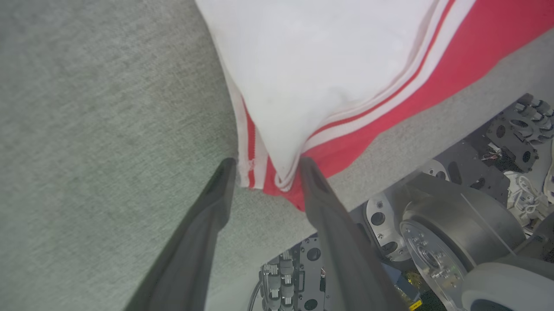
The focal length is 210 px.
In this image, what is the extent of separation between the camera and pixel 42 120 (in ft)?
0.292

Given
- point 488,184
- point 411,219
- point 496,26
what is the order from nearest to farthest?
1. point 496,26
2. point 411,219
3. point 488,184

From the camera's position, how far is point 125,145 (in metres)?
0.099

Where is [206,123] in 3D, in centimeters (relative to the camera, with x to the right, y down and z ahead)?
(-3.4, -1.2, 10.3)

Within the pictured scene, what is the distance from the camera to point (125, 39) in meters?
0.088

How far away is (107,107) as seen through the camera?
0.093 m

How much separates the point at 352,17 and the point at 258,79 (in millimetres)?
55

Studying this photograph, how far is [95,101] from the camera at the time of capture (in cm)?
9.1

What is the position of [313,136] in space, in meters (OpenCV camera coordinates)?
(0.020, -0.007, 0.114)

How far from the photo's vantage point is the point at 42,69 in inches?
3.33

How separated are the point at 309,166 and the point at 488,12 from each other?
0.472ft

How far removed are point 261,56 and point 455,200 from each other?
33.9 centimetres

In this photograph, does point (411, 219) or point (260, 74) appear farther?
point (411, 219)

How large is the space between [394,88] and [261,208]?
0.103 meters

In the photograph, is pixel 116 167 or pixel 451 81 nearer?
pixel 116 167

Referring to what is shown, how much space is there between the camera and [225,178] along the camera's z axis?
90mm

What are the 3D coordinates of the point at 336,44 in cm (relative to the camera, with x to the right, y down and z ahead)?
(3.0, -5.2, 10.4)

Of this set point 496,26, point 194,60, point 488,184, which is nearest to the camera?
point 194,60

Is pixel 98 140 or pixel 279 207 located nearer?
pixel 98 140

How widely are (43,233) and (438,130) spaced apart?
24.5 centimetres

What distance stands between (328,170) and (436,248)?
0.903ft

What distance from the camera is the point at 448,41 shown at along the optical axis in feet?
0.376

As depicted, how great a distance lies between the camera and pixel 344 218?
7.1cm
